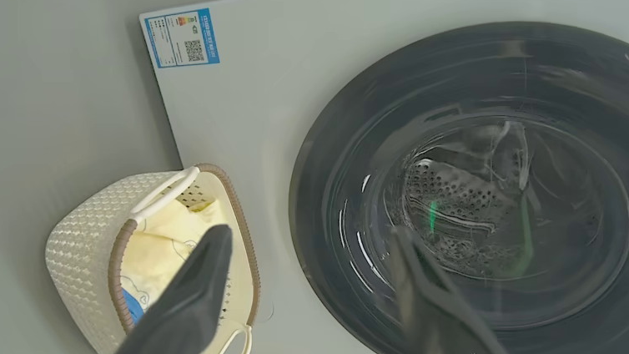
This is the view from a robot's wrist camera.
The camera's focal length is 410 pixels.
Which one is more in the foreground, pixel [27, 267] or pixel [478, 88]? Answer: pixel [478, 88]
What distance is pixel [527, 9] from the camera at? A rough figure will do. Answer: approx. 15 in
Does the camera see pixel [395, 181] from a shorter distance than pixel [597, 256]? Answer: no
So how far away from us is pixel [169, 39] in this picture? A rough figure will do. Answer: approx. 19 in
How far apart, point to point, are pixel [527, 9] and pixel [597, 256]? A rough figure will do. Answer: approx. 11 in
depth from camera for pixel [453, 225]
A rough figure will do. Answer: approx. 22 in
What is the direct line distance between pixel [395, 181] and pixel [453, 225]? A rough figure will do. Answer: approx. 4 in
